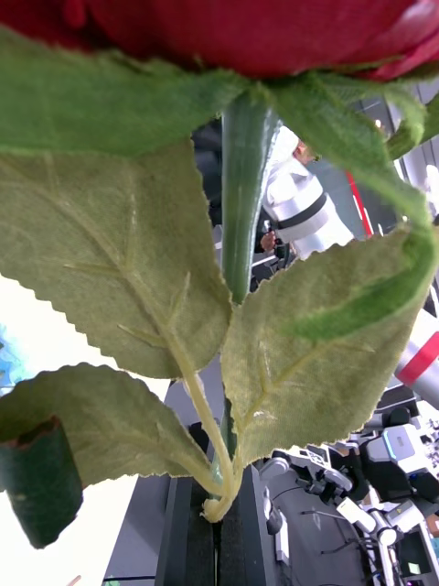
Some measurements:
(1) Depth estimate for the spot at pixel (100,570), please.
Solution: Depth: 18.6 inches.
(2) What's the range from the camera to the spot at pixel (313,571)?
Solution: I'd estimate 129.7 inches.
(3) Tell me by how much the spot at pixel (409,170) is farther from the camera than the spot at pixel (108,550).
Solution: Around 169.9 inches, I think.
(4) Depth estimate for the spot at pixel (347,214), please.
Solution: The camera is 206.4 inches from the spot at pixel (347,214).
